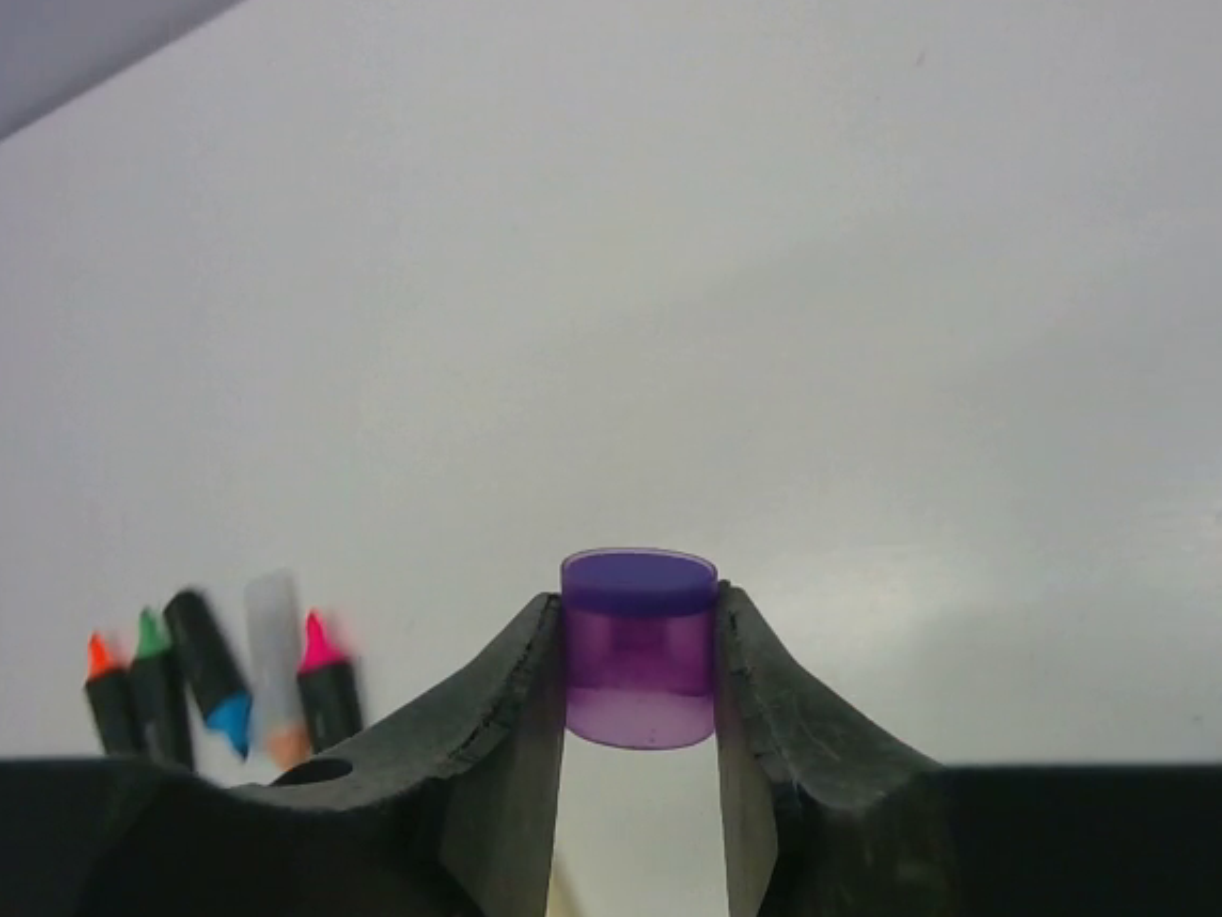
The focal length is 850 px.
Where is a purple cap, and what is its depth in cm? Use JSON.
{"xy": [637, 603], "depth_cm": 13.2}
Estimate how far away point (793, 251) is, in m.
0.32
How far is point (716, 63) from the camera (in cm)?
34.7
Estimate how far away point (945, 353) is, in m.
0.29
